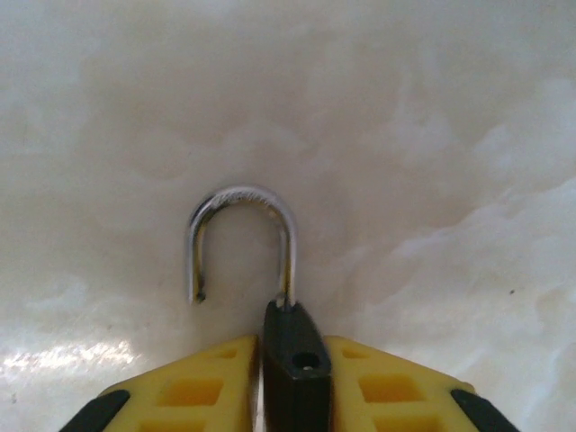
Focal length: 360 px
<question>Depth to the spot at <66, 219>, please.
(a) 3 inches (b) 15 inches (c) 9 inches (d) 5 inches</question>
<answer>a</answer>
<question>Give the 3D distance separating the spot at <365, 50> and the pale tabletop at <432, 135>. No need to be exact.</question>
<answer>1 inch</answer>
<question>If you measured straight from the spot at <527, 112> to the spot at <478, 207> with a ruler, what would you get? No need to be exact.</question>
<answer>1 inch</answer>
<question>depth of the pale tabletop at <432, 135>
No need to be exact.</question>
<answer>4 inches</answer>
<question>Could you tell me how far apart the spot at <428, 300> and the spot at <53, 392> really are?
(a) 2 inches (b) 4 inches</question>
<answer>b</answer>
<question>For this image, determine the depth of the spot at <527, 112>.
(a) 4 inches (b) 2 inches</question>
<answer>a</answer>
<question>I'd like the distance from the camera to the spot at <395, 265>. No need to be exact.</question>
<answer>4 inches</answer>
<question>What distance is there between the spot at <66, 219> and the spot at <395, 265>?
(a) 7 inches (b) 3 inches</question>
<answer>b</answer>
